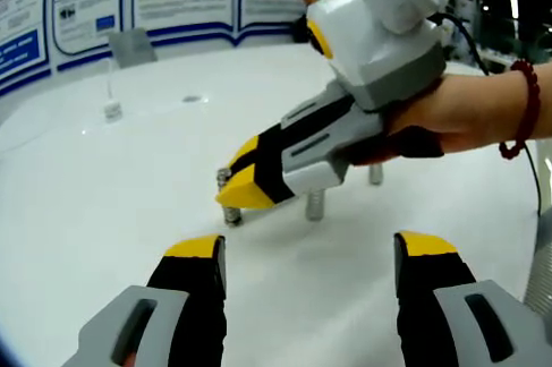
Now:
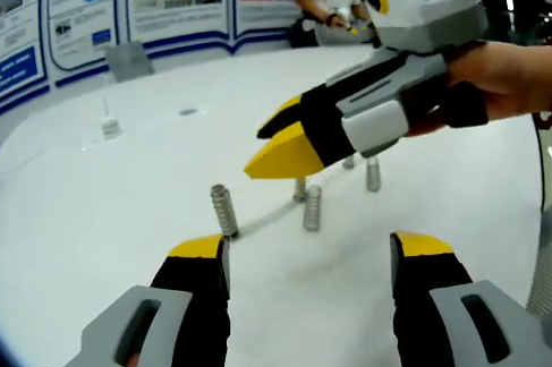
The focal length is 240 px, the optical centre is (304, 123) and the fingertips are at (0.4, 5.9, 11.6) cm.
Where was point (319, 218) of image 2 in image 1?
[321, 208]
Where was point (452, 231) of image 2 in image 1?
[452, 228]
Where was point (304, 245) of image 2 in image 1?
[305, 233]
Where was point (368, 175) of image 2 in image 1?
[371, 168]
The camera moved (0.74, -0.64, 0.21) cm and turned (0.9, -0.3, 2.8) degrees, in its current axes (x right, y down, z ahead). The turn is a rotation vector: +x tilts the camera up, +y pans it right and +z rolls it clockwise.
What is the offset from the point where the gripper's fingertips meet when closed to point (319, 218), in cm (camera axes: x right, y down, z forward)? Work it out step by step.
Same point in image 1: (321, 208)
Lens distortion: small
With the camera's turn undone = (321, 208) rotated by (-0.9, 0.3, -2.8) degrees = (327, 211)
Parallax in x = 327 − 319 = 8 px, too small to triangulate
Estimated depth ≈ 22.0 cm
Right of the camera ≈ 1.5 cm
Down from the camera ≈ 9.2 cm
Offset = (right, down, depth) − fingertips = (1.5, 9.2, 22.0) − (0.4, 5.9, 11.6) = (1.1, 3.3, 10.4) cm
Between the fingers? no
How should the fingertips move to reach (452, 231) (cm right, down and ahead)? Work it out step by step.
Same point in image 1: (452, 228)
Lens distortion: too large to triangulate
Estimated depth ≈ 18.8 cm
Right of the camera ≈ 14.7 cm
Down from the camera ≈ 10.8 cm
Offset = (right, down, depth) − fingertips = (14.7, 10.8, 18.8) − (0.4, 5.9, 11.6) = (14.3, 4.9, 7.2) cm
Between the fingers? no
